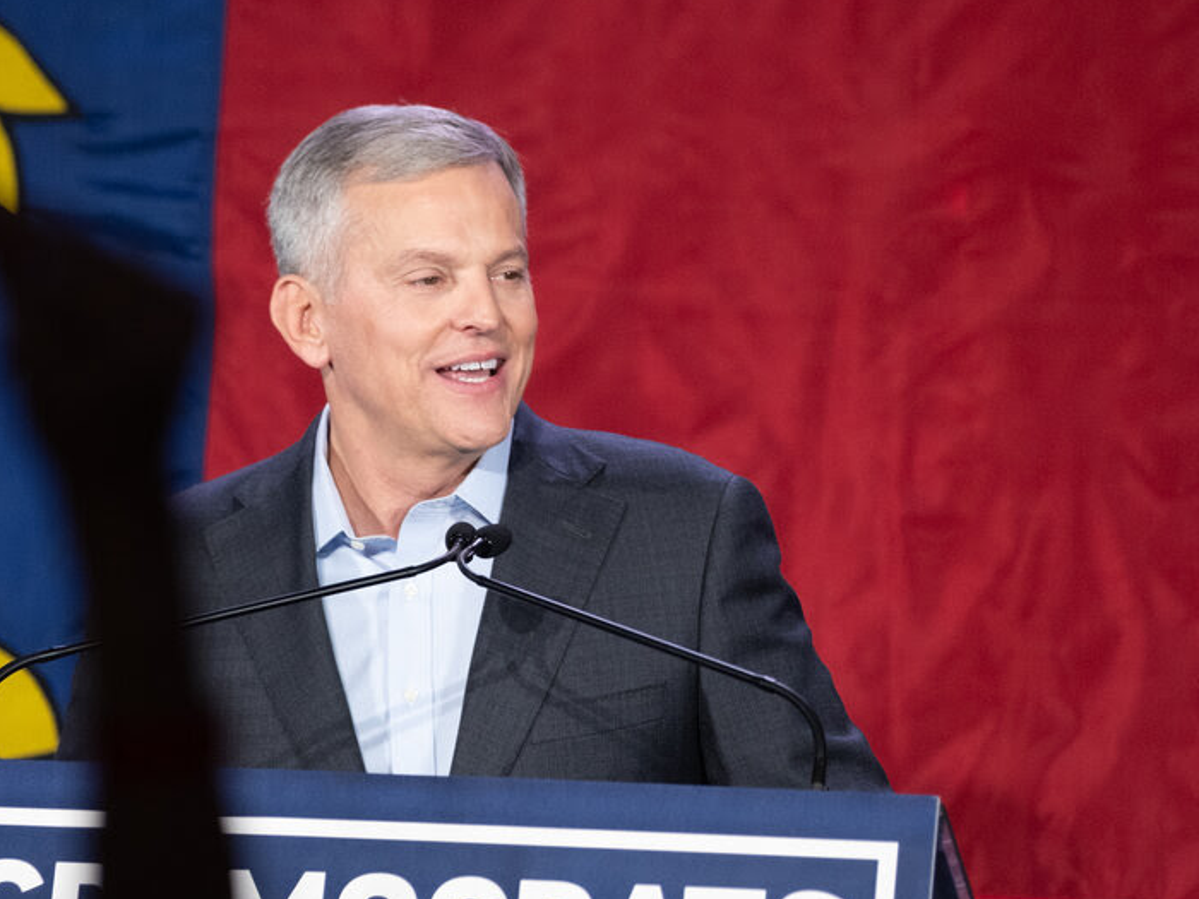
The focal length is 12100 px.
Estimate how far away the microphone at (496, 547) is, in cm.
786.2
